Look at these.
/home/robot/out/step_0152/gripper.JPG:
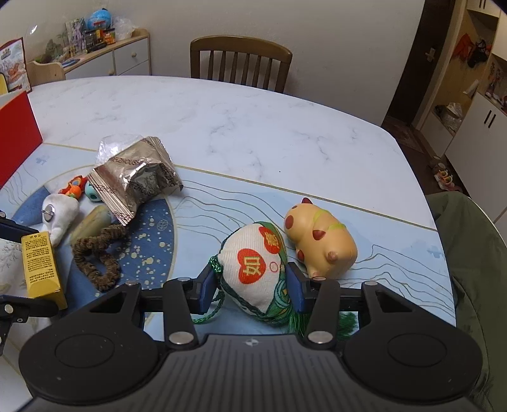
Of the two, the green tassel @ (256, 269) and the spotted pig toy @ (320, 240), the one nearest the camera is the green tassel.
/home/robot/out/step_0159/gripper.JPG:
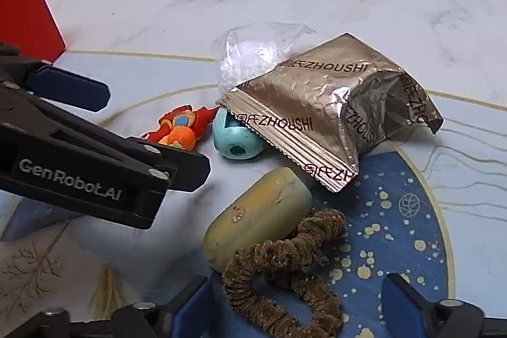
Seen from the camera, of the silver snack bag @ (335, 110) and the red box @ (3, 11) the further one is the red box.
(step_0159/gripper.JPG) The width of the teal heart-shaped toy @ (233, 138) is 0.8 inches.
